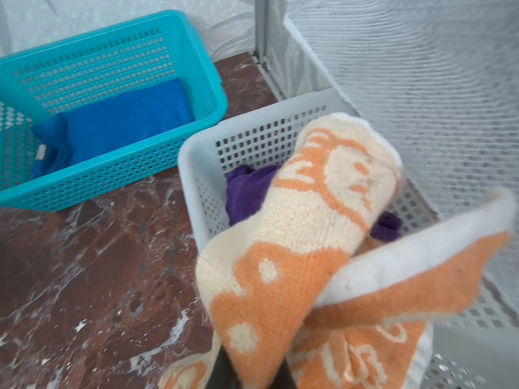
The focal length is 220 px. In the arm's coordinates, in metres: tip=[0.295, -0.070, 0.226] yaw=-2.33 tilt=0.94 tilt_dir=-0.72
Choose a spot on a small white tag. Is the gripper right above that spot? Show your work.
Small white tag: pixel (40, 156)
Where the gripper would land: (254, 316)
Error right in the image ~ -0.331 m
Error up in the image ~ 0.215 m
Image right, in the arm's axes = (cos(yaw), sin(yaw)) = (cos(-2.33), sin(-2.33)) = (-0.688, -0.725)
Image up, in the arm's axes = (-sin(yaw), cos(yaw)) = (0.725, -0.688)
Move = error right * image right + error up * image up = -0.331 * (-0.688, -0.725) + 0.215 * (0.725, -0.688) = (0.384, 0.092) m
Goal = tip + move = (0.295, -0.070) + (0.384, 0.092) = (0.679, 0.022) m
Distance to move = sqrt(0.384**2 + 0.092**2) = 0.395 m
Lined up (within 0.02 m)? 0.395 >= 0.02, so no
